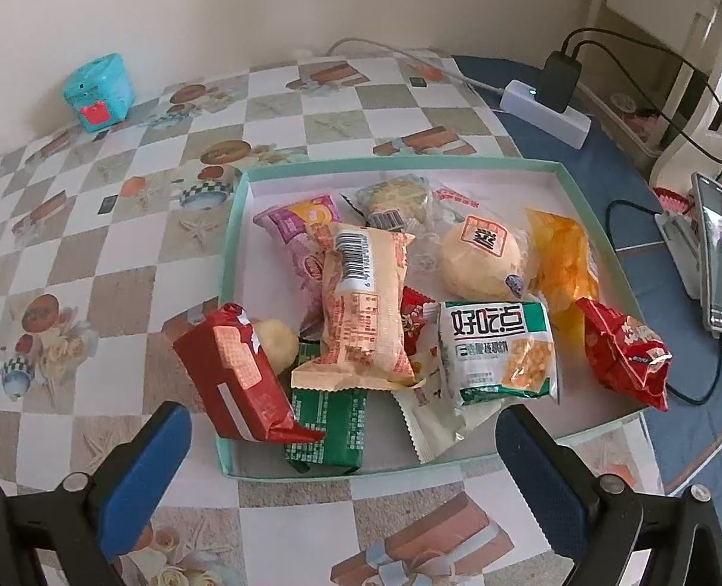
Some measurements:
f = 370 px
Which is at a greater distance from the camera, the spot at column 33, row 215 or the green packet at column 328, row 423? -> the spot at column 33, row 215
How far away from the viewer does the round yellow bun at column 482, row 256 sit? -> ~220mm
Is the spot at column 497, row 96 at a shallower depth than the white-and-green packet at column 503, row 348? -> no
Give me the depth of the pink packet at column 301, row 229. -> ~236mm
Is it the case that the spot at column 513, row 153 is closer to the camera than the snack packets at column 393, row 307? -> no
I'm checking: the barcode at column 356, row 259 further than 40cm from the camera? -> no
